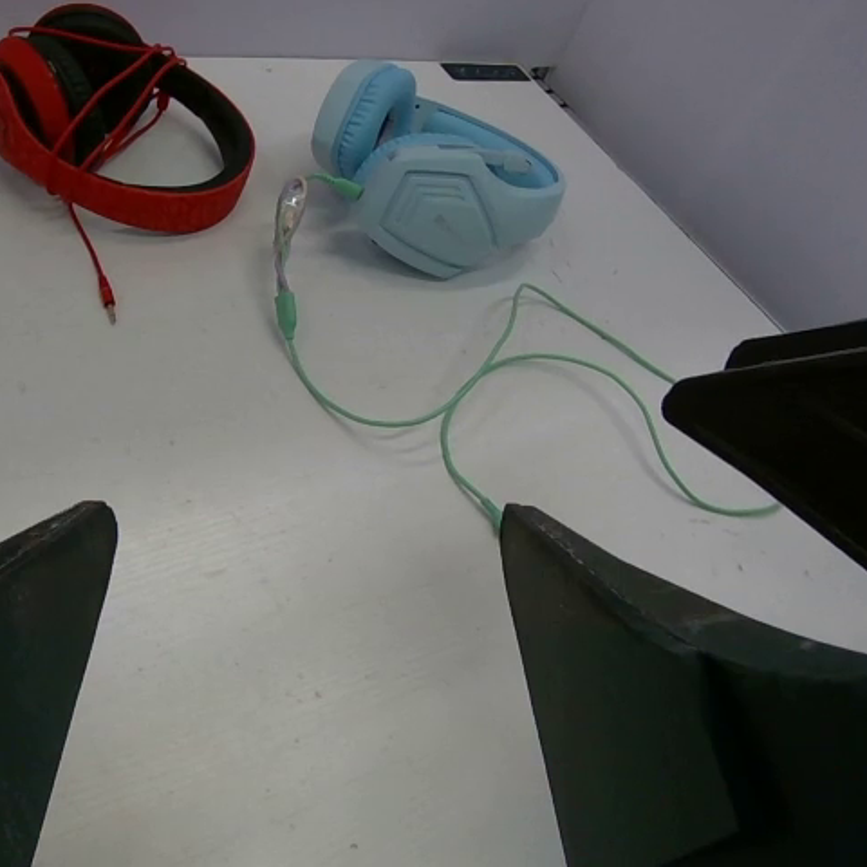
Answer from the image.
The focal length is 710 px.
The padded ear cup seen at [76, 85] gets reached by a sideways scan starting at the image centre if the scan goes which way, left or right?
left
In the camera's view, which direction should the gripper travel to reach the padded ear cup seen at [76, 85], right or left?
left
